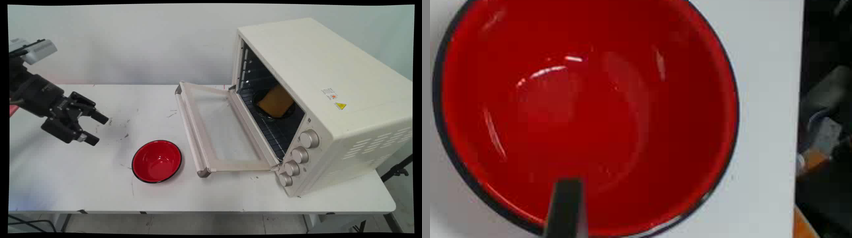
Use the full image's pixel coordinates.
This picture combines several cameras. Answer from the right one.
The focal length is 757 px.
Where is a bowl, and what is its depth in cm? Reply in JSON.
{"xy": [587, 98], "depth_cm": 42.7}
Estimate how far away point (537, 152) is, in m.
0.41
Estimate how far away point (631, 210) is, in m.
0.39
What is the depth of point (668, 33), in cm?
41.2
